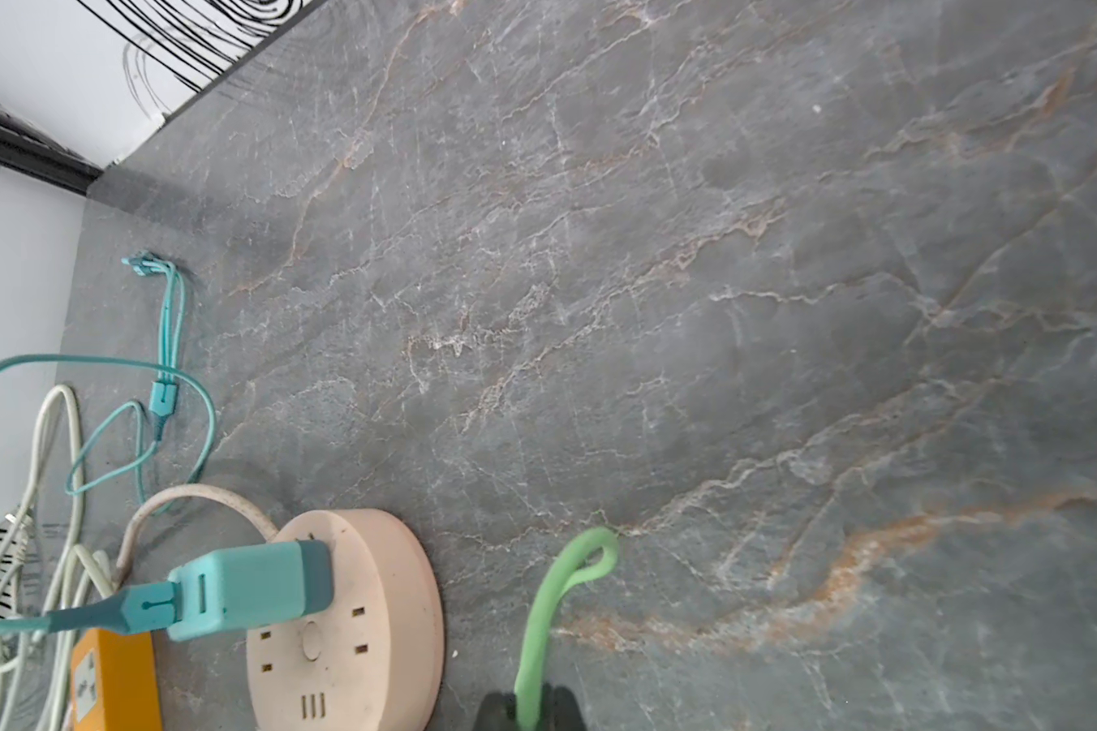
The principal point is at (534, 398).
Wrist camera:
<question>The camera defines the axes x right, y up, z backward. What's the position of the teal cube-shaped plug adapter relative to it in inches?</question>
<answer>-3.8, -2.4, -7.7</answer>
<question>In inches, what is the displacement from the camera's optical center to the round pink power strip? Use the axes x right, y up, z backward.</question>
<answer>-2.6, -3.7, -8.3</answer>
